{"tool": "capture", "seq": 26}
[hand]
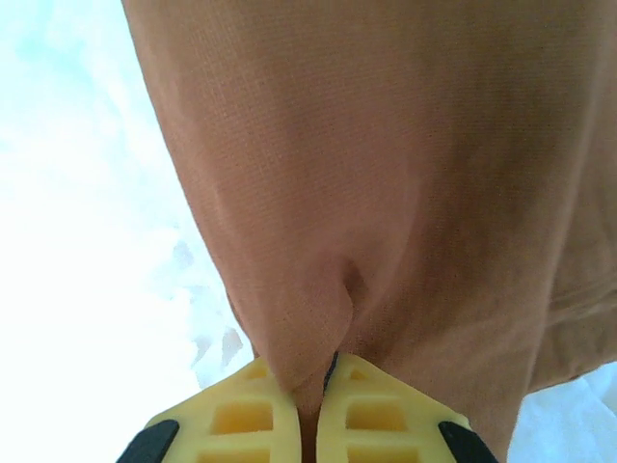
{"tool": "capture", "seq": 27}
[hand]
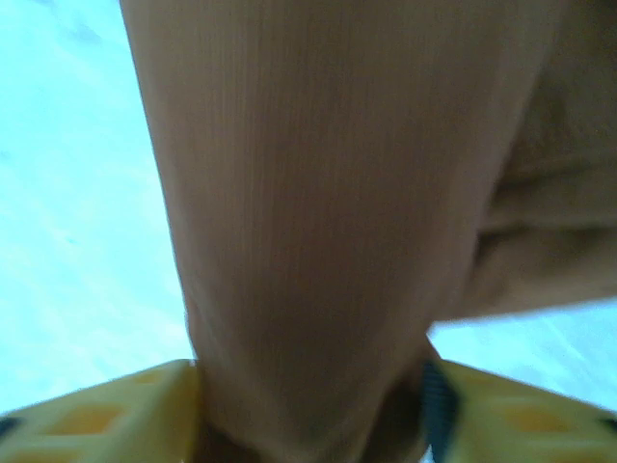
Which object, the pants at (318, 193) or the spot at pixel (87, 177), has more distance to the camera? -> I think the spot at pixel (87, 177).
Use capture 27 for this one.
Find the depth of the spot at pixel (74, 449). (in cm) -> It's roughly 5.7cm from the lens.
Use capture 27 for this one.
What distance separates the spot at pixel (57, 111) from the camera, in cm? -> 16.6cm from the camera.
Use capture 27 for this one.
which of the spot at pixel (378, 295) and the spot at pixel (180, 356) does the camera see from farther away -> The spot at pixel (180, 356) is the more distant one.
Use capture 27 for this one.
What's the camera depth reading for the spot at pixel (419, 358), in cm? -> About 9.4cm.
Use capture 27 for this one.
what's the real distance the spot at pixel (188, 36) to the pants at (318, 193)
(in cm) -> Straight line: 3.4cm.
